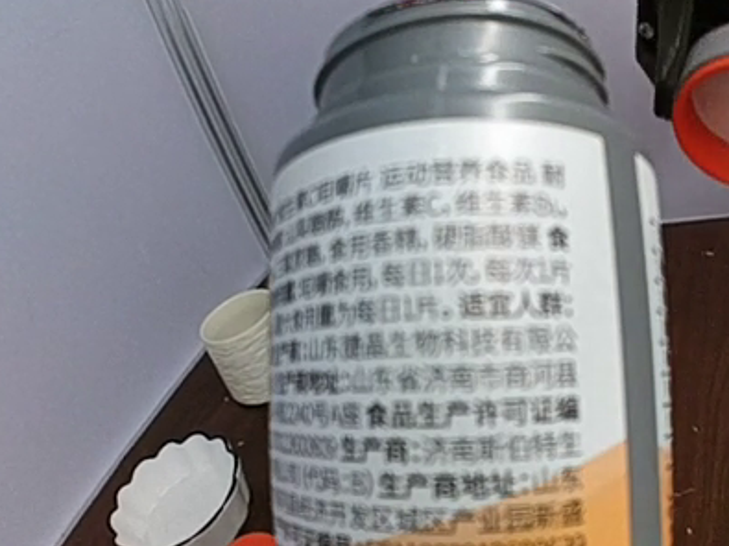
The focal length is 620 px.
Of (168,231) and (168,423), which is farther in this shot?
(168,231)

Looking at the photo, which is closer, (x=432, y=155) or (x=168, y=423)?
(x=432, y=155)

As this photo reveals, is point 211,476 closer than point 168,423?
Yes

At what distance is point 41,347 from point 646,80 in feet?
2.37

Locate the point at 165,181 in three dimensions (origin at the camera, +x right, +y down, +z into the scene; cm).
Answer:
(-27.0, -12.0, 80.5)

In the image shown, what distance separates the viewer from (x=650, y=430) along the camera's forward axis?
5.6cm

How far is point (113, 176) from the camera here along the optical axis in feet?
2.41

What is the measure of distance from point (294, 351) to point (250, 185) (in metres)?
0.89

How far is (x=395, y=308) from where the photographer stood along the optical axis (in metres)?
0.06

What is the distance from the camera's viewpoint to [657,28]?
0.602 ft

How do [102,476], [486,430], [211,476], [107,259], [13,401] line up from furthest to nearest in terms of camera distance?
[107,259] > [102,476] > [13,401] > [211,476] > [486,430]

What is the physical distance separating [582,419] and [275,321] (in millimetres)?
35

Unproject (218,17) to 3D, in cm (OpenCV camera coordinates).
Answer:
(-20.9, -34.6, 79.3)

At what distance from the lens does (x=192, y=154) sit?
85.4 cm

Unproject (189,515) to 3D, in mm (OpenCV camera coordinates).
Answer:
(-164, 218, 524)

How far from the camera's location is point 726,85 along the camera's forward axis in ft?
0.43

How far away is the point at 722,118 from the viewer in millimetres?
140

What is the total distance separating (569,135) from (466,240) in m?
0.02

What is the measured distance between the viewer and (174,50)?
0.83 metres

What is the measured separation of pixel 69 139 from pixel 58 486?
0.39 m

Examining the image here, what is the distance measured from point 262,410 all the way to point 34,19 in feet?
1.73

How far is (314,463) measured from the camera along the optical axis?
0.193 ft

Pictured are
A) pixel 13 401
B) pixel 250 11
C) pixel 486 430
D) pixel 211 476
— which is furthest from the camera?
pixel 250 11
